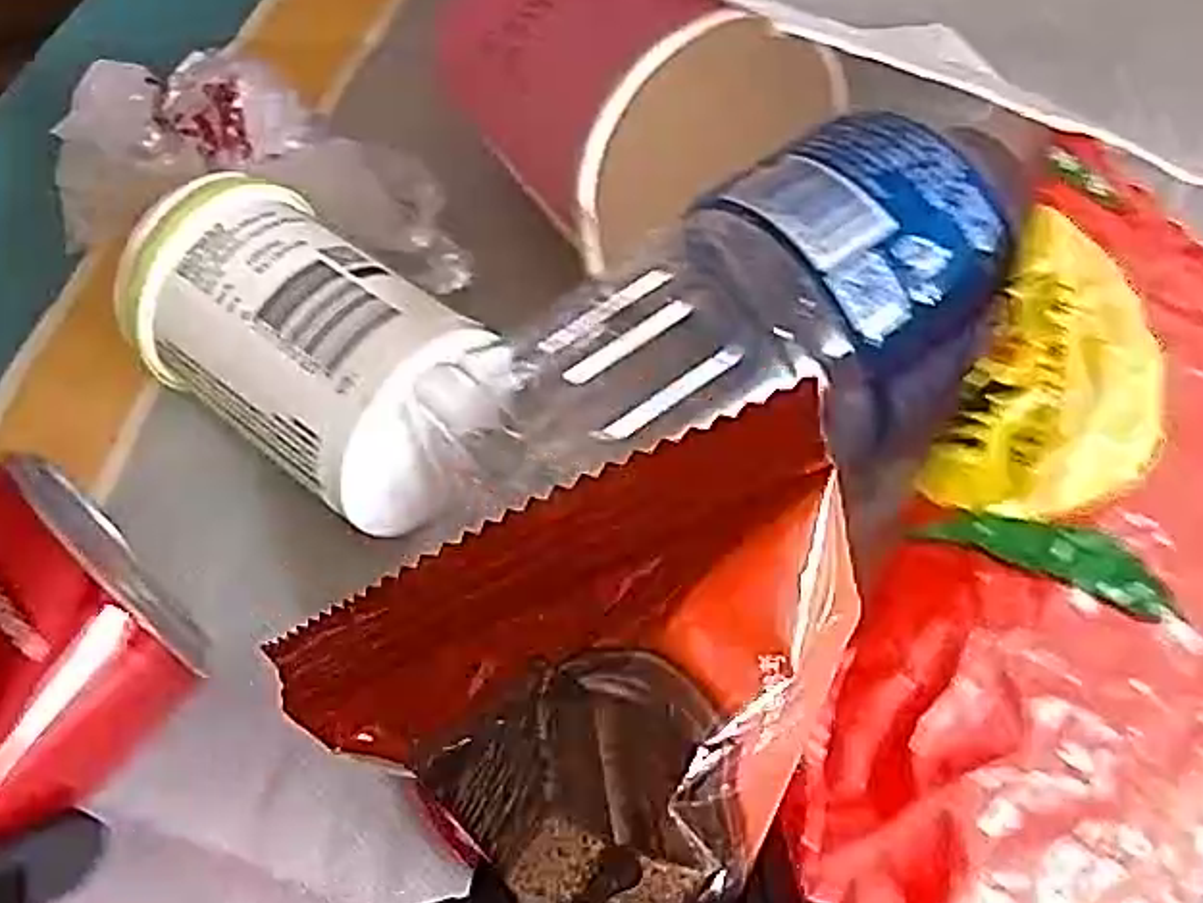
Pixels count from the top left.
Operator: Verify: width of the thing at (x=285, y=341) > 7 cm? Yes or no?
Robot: No.
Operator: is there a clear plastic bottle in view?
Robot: yes, there is
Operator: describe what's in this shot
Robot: A pile of litter on a grey surface with an orange stripe: a clear bottle with a blue label, a white tub, a pinkish-red cup, a shiny red can-like container, an open red-orange wrapper and a red and yellow plastic bag.
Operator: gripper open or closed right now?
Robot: Can't tell, the gripper's jaws aren't clearly visible in this view.
